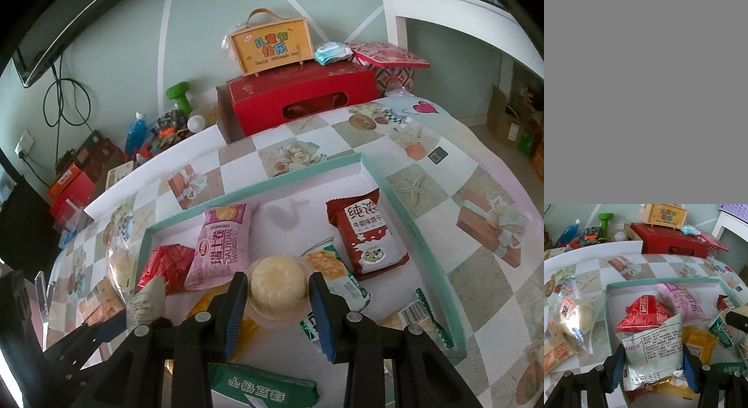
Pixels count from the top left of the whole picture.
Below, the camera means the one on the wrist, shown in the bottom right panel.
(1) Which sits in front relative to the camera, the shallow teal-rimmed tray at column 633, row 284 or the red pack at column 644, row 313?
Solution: red pack
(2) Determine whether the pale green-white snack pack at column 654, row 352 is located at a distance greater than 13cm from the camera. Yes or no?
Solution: No.
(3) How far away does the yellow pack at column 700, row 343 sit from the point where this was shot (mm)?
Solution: 122
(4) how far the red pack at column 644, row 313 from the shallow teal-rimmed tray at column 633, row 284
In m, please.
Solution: 0.087
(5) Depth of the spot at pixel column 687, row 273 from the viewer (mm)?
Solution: 292
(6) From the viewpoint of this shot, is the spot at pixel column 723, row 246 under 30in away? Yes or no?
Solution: Yes.
